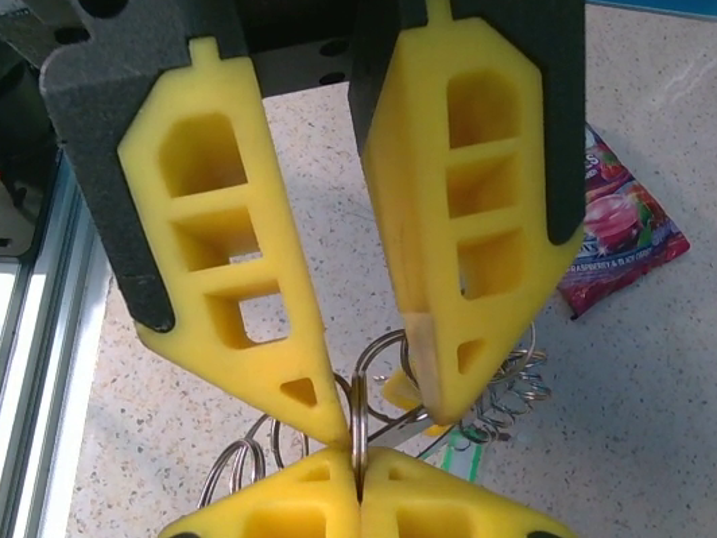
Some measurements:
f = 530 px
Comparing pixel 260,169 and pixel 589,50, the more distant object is pixel 589,50.
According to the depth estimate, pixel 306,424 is 8.3cm from the camera.
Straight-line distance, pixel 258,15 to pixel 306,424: 7.1cm.
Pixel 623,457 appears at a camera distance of 36.4cm.
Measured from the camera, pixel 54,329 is 33.3cm away.
